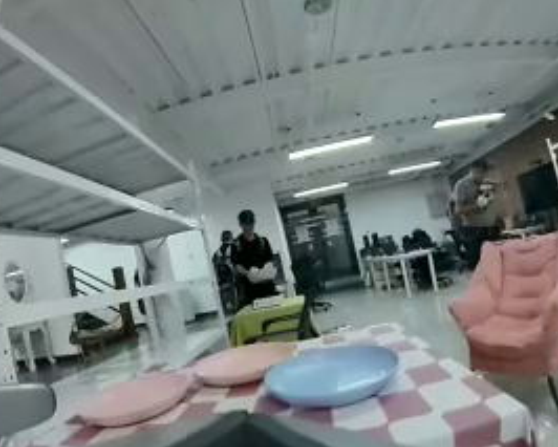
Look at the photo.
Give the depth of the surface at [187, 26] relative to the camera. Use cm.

About 219.0 cm

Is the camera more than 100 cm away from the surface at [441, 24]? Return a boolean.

True

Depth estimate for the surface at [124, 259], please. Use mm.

About 5637 mm

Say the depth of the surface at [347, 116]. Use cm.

About 449.6 cm

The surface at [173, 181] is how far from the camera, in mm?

About 2476 mm

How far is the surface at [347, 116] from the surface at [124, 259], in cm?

About 465.2 cm

